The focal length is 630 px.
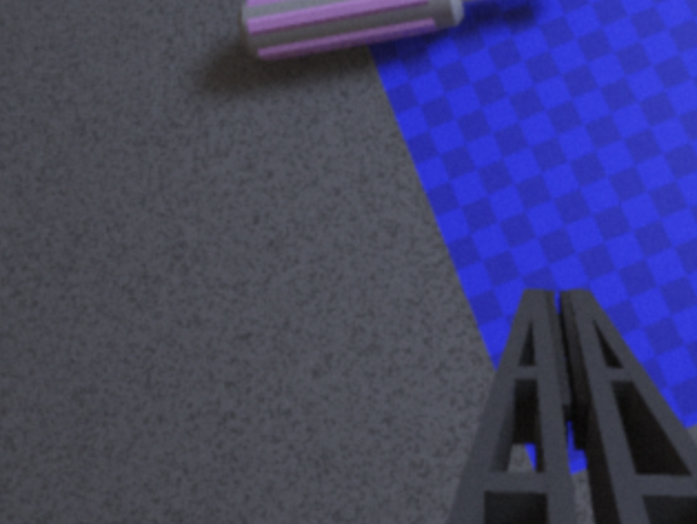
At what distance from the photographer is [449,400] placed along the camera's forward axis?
204mm

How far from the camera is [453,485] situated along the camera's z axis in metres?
0.20

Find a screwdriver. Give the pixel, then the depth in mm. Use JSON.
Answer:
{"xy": [380, 7], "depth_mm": 202}

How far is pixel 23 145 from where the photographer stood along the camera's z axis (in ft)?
0.86

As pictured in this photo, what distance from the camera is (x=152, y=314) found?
0.24 m

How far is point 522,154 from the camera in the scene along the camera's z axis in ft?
0.67

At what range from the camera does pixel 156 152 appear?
0.805 feet

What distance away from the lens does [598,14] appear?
200 millimetres

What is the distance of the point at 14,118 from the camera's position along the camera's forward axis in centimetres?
26.5
